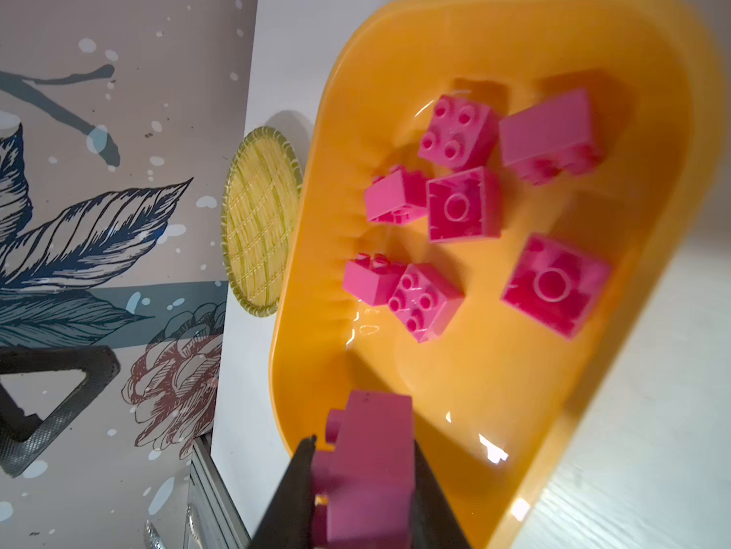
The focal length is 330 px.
Report the point-to-point distance between the pink lego at pixel (367, 465) and the spot at (38, 225). In cm, please. roughly 46.2 cm
Quick check: how far is the spot at (549, 229) from the spot at (105, 505), in cm? roughly 69.3 cm
Which of the spot at (38, 225) and the spot at (105, 505) is at the greater distance from the camera? the spot at (105, 505)
What's farther from the viewpoint: the spot at (506, 159) or the pink lego at pixel (367, 465)? the spot at (506, 159)
Relative to the camera, is the spot at (477, 400) nearer than the spot at (47, 468)? yes
